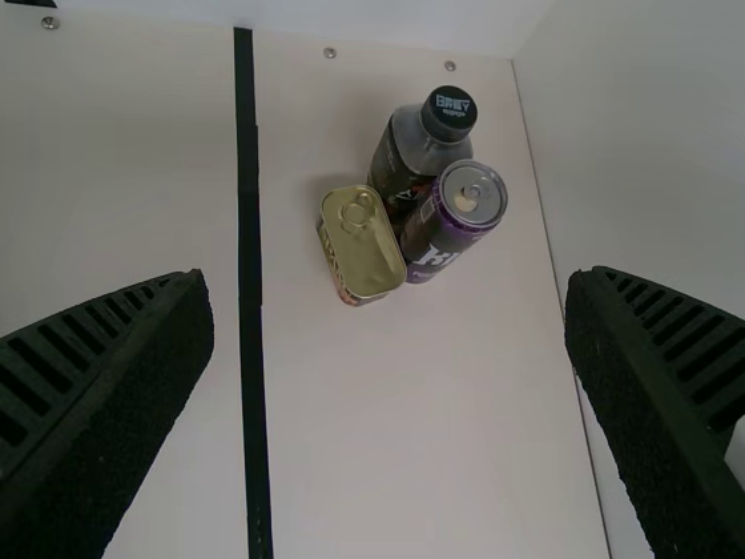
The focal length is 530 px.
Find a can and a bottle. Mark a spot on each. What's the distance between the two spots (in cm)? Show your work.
Can: at (466, 202), depth: about 38.1 cm
Bottle: at (423, 137), depth: about 40.2 cm
Difference in the image plane: about 6.0 cm
Depth difference = 40.2 - 38.1 = 2.1 cm
Total distance = sqrt(difference in the image plane^2 + depth difference^2) = sqrt(6.0^2 + 2.1^2) = 6.4 cm
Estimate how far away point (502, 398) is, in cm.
50.0
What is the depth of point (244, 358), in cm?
43.6
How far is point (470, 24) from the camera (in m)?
0.582
